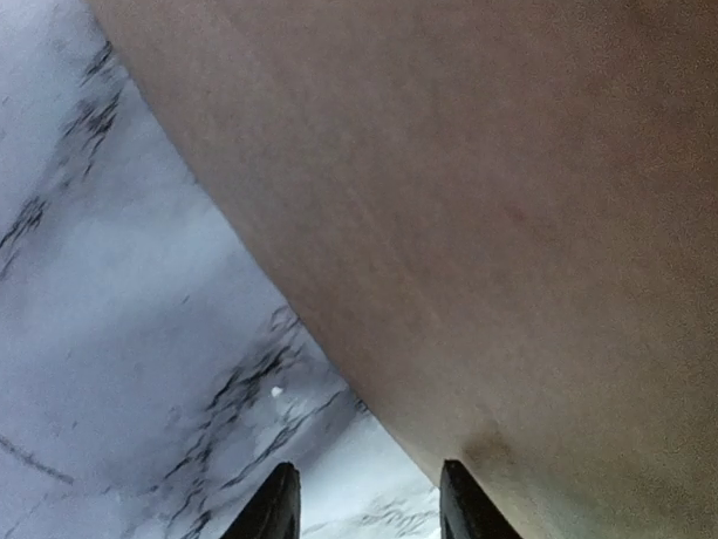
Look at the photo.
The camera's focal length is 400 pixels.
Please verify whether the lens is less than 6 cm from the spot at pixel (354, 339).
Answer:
no
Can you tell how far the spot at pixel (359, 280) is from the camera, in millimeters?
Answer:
73
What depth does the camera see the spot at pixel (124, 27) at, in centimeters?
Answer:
7.3
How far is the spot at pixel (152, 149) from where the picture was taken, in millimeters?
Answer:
93
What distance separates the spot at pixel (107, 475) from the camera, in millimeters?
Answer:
87
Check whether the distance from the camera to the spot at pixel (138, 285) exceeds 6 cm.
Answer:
yes
